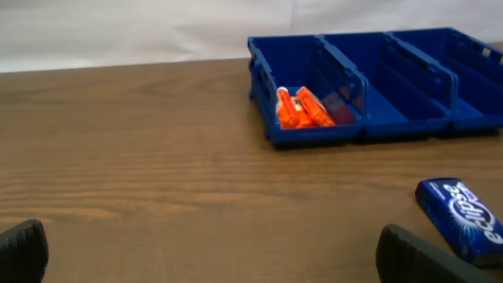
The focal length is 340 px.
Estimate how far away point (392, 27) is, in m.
0.613
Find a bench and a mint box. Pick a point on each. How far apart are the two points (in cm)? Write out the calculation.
Bench: at (139, 170), depth ≈ 37.2 cm
Mint box: at (468, 220), depth ≈ 27.1 cm
Difference in the image plane ≈ 28.3 cm
Depth difference = 37.2 − 27.1 = 10.1 cm
Distance = √(difference in the image plane² + depth difference²) = √(28.3² + 10.1²) = 30.0 cm
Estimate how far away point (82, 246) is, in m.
0.291
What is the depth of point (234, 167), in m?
0.371
